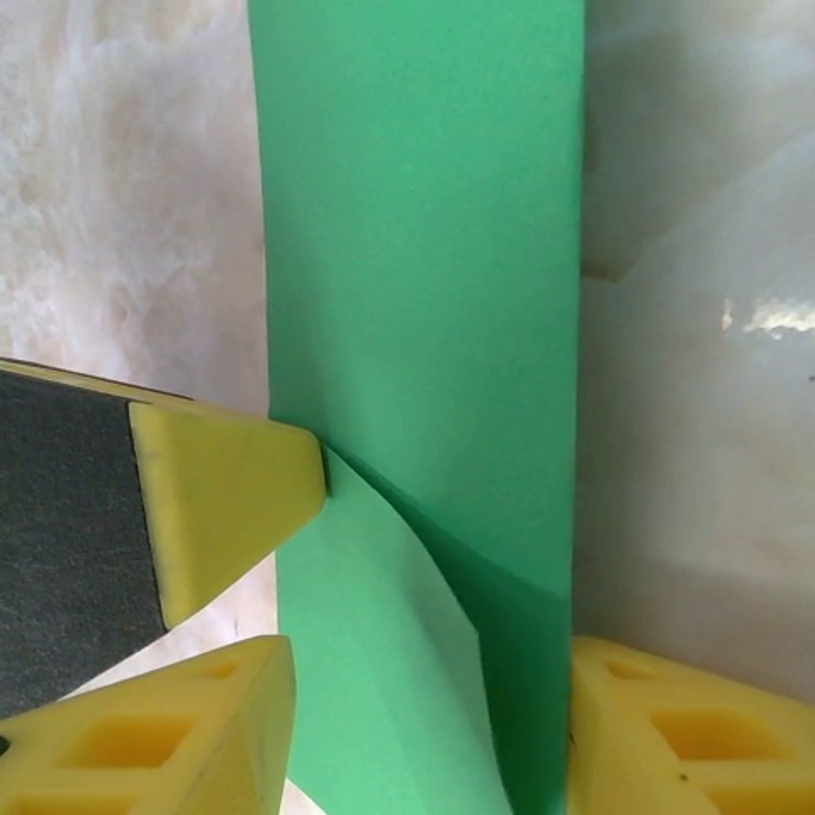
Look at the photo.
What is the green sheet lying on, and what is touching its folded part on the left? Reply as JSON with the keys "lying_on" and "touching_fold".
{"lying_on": "a pale marbled surface", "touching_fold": "a yellow tip on a black piece"}
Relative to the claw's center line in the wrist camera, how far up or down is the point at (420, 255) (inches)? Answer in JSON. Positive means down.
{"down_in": -2.0}
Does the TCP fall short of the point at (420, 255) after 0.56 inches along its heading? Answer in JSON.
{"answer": true}
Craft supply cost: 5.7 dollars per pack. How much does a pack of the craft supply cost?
5.7 dollars
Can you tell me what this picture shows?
A green sheet with a folded-over part lies on a pale marbled surface, with a yellow-tipped black piece at its left and yellow gripper fingers at the bottom of the view.
